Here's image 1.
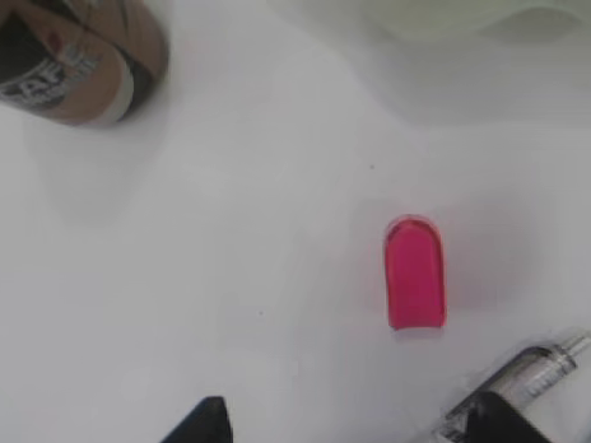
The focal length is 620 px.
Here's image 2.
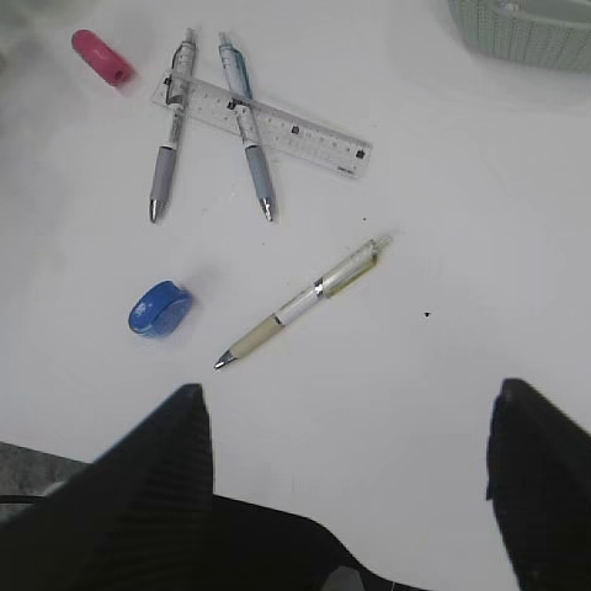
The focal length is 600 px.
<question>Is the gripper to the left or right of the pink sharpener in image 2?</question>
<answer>Right</answer>
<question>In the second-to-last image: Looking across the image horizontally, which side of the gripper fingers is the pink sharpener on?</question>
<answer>Right</answer>
